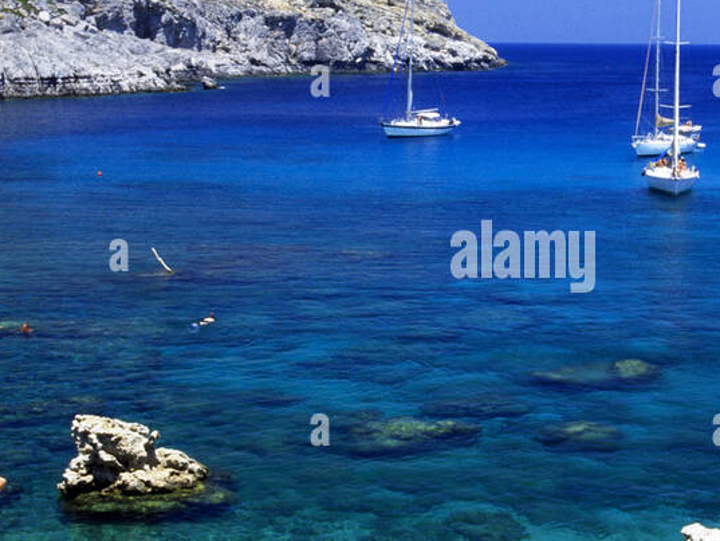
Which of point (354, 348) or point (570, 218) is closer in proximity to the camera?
point (354, 348)

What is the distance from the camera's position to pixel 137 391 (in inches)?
1146

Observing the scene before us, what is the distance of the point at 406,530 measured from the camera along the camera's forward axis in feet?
68.6

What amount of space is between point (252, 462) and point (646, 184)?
47.5 meters

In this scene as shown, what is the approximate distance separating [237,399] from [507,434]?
651 cm

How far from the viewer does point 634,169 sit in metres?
77.5

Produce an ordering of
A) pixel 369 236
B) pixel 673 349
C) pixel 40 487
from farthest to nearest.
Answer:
pixel 369 236 → pixel 673 349 → pixel 40 487

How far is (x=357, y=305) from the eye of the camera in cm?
3845

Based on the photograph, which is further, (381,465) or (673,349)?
(673,349)

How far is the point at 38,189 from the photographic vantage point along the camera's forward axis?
212 ft

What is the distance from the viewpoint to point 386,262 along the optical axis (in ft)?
151

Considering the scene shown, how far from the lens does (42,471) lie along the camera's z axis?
2398 cm

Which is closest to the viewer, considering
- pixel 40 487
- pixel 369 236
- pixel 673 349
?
pixel 40 487

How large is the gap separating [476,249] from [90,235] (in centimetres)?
1526

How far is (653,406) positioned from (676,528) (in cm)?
709

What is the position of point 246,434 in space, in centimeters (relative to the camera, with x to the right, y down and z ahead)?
(-231, 337, 2612)

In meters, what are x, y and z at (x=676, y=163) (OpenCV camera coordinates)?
(16.33, -5.58, 63.36)

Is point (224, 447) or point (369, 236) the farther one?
point (369, 236)

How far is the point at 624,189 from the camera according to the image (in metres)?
67.8

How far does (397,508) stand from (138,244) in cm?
2896

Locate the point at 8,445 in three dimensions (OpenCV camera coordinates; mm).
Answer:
(-6769, 3417, 25329)

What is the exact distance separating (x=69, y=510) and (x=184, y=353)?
1080cm

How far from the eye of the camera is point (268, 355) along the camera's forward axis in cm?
3261
